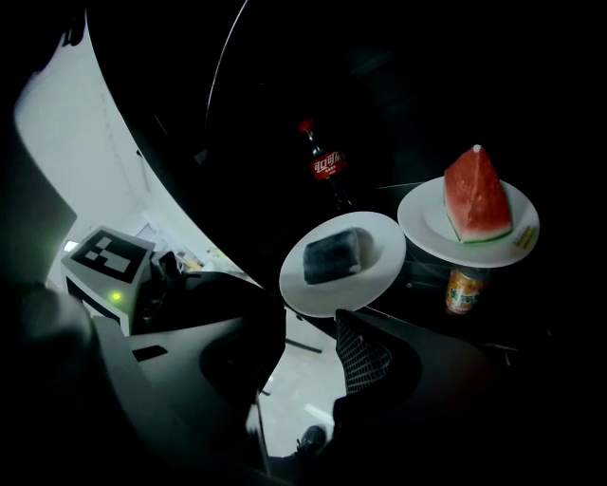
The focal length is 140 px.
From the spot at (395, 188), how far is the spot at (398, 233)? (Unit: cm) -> 14.0 centimetres
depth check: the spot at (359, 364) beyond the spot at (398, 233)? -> No
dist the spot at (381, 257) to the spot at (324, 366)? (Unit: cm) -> 75.3 centimetres
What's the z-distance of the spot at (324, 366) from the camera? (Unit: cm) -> 56.7 centimetres
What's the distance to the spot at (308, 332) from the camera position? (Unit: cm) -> 75.6 centimetres
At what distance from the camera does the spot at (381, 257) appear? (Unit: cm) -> 11.8 centimetres
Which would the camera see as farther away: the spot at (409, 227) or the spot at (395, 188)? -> The spot at (395, 188)
